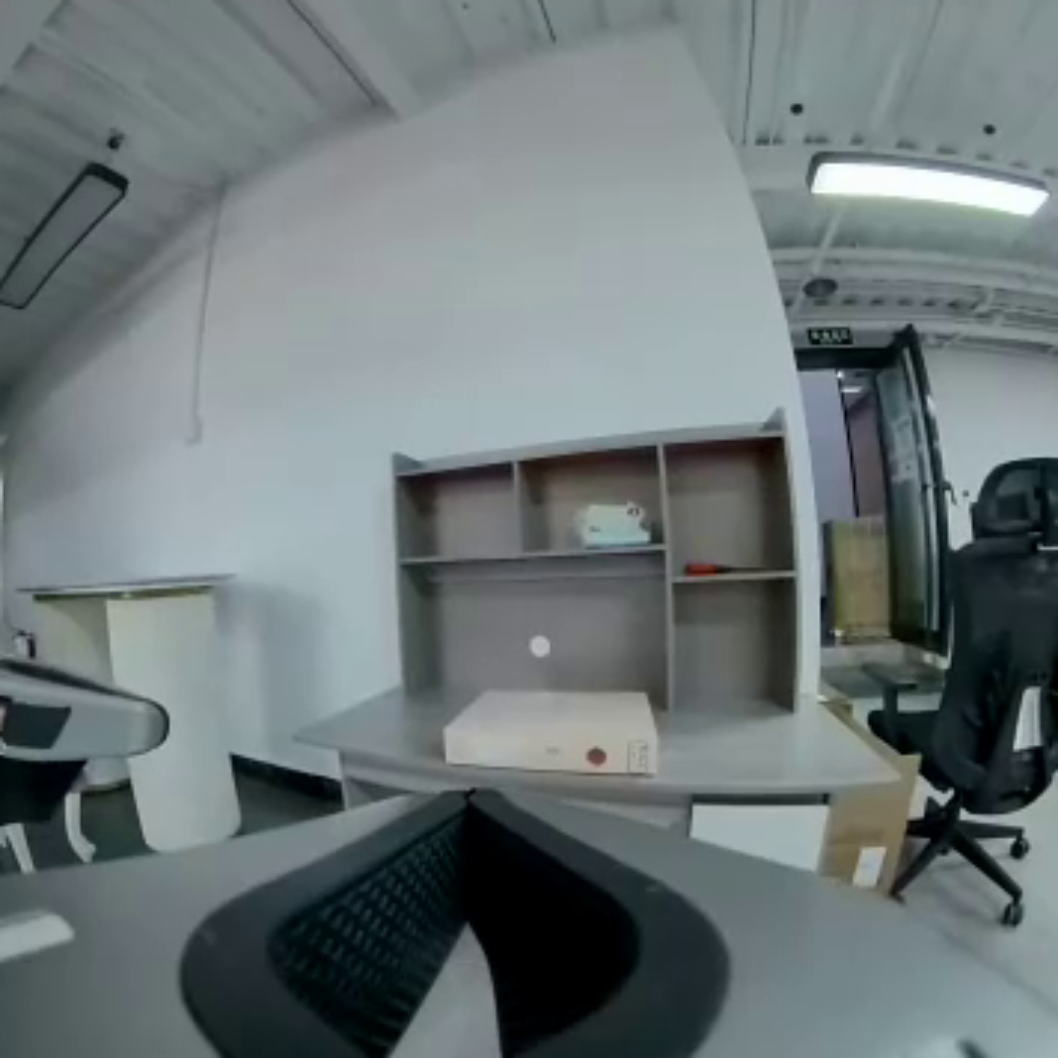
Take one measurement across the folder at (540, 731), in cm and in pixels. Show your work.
Real span ≈ 32.3 cm
Edge pixels: (444, 728), (658, 736)
Span in pixels = √((658 - 444)² + (736 - 728)²) = 214 px
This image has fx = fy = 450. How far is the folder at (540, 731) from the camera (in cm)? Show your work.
Distance from the camera = focal length · real span / span in pixels = 450 · 32.3 / 214 = 67.9 cm
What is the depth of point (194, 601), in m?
1.101
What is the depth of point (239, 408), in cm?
146.3
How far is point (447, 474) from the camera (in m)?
1.077
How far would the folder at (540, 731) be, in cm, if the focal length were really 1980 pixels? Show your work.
Distance from the camera = focal length · real span / span in pixels = 1980 · 32.3 / 214 = 298.9 cm
